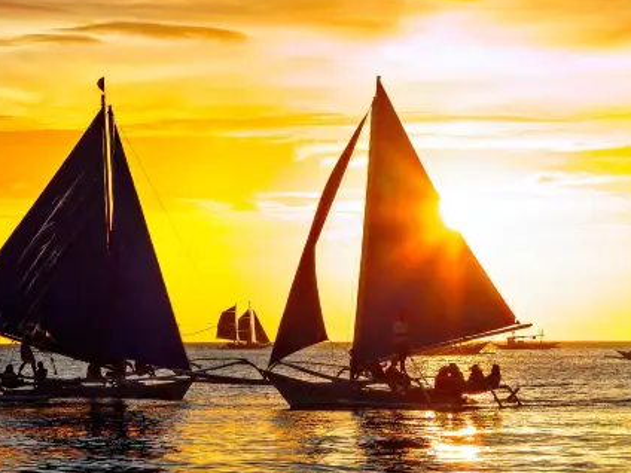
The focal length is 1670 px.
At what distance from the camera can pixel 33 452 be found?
3024 inches

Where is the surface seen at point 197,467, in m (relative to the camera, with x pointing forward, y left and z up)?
(68.96, 4.88, -9.53)

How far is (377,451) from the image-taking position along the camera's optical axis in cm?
7826

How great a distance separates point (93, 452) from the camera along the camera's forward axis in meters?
77.4

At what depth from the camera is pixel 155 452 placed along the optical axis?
77.6 metres

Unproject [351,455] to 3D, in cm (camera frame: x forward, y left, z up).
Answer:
(7496, -162, -979)

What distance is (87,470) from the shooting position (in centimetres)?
6743

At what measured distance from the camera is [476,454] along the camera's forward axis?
76.9 meters

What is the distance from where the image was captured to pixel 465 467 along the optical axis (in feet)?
227

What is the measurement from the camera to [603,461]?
239 feet

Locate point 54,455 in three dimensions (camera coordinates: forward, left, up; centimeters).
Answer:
(7529, 1178, -990)

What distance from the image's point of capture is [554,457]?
75.5m
